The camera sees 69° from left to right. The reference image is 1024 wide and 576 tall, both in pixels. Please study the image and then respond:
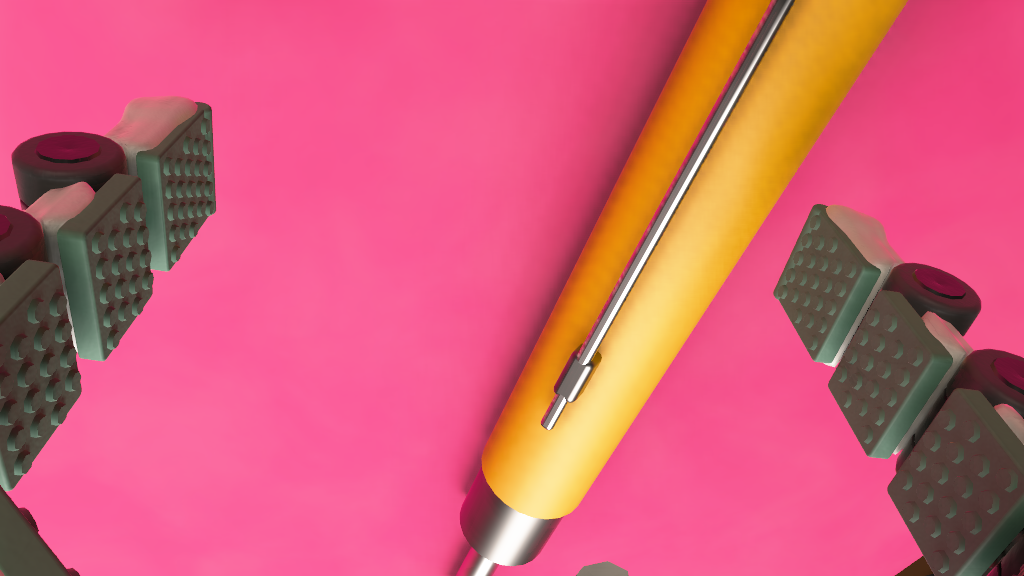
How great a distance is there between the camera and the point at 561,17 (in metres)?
0.174

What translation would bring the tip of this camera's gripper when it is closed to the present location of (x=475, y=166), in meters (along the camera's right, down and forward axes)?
(-0.010, -0.015, 0.046)

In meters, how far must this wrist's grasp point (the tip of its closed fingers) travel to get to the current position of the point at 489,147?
0.048

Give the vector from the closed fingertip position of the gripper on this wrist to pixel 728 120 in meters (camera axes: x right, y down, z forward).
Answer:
(0.045, -0.019, 0.008)

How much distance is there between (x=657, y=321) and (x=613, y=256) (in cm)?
2.0

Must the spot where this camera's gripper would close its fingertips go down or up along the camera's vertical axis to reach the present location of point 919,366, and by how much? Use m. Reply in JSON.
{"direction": "down", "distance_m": 0.028}

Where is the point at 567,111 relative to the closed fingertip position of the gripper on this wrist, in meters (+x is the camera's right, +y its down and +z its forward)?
(0.013, -0.028, 0.038)

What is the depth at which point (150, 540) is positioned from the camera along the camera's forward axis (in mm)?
280

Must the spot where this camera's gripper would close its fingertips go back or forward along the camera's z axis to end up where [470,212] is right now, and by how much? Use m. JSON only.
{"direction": "forward", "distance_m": 0.054}

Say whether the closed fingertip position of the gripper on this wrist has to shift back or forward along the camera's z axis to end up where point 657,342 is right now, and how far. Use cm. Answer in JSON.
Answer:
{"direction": "forward", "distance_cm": 4.2}

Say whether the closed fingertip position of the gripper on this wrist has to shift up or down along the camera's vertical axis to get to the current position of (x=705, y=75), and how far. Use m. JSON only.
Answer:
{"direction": "up", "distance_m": 0.028}

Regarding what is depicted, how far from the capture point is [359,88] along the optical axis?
0.599ft

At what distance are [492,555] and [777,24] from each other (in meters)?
0.185

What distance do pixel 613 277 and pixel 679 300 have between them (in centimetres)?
1.7

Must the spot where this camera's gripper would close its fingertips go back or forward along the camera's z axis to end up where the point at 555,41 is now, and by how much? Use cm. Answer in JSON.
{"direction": "forward", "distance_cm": 2.8}

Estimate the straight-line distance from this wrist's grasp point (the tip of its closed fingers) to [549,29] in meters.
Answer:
0.052

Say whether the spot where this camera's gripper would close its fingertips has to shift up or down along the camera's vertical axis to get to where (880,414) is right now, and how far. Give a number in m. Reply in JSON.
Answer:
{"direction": "down", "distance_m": 0.037}

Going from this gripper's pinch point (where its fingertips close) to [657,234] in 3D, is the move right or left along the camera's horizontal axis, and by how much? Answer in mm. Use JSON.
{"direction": "right", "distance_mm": 32}

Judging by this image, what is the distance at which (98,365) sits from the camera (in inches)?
9.11

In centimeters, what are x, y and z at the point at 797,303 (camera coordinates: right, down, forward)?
(5.7, 0.3, 15.1)
